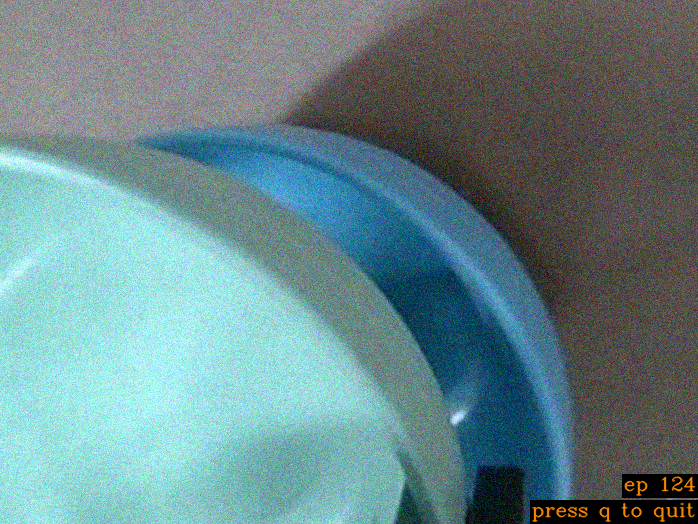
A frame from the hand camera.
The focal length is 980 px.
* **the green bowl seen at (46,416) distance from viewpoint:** 0.206 m
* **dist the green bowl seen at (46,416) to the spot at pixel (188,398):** 0.026 m
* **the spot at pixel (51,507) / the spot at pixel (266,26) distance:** 0.111 m
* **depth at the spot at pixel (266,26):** 0.230 m
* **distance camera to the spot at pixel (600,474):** 0.238 m
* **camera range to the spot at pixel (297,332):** 0.193 m
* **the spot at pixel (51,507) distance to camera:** 0.210 m
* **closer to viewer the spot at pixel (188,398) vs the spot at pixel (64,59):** the spot at pixel (188,398)
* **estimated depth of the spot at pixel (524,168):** 0.216 m
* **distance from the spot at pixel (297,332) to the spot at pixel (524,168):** 0.063 m
